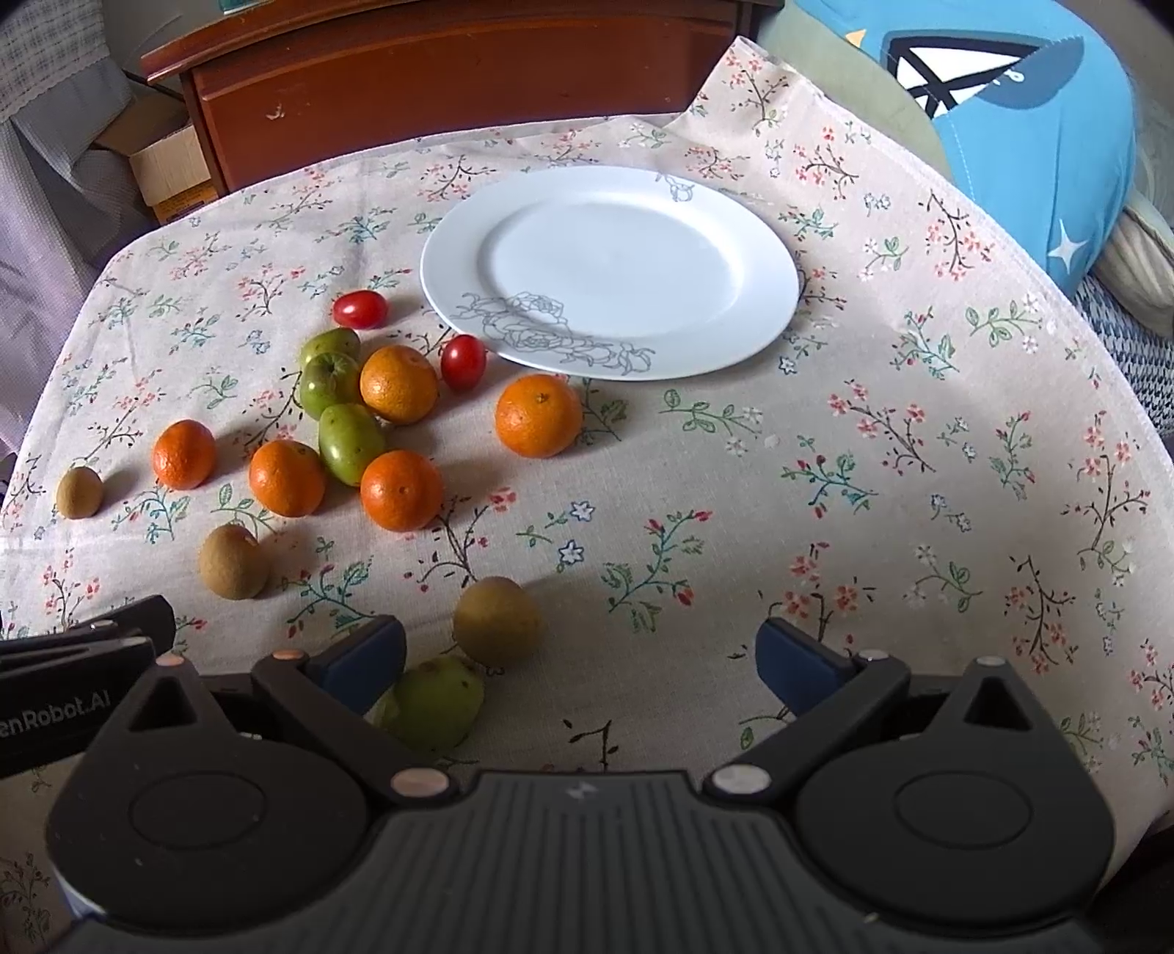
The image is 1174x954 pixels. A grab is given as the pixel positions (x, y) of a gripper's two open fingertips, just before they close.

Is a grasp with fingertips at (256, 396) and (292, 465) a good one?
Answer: No

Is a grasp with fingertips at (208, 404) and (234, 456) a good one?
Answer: No

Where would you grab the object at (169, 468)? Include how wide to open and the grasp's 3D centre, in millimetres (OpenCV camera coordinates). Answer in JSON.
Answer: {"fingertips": [[153, 476], [235, 437]], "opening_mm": 51, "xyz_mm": [-182, -17, 209]}

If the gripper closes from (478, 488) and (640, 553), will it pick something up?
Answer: No

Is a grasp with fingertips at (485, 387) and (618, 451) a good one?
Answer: Yes

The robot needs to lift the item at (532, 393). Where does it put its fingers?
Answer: [[499, 502], [575, 368]]

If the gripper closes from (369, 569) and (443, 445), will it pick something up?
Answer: Yes

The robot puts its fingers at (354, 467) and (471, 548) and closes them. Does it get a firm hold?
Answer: No

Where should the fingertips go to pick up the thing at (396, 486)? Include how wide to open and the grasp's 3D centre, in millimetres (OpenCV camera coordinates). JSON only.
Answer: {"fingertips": [[323, 552], [489, 454]], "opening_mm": 75, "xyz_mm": [-65, 3, 199]}

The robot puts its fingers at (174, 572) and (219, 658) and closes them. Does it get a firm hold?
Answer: No

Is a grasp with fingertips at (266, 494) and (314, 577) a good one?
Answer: No

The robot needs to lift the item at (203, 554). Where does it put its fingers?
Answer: [[198, 530], [294, 623]]

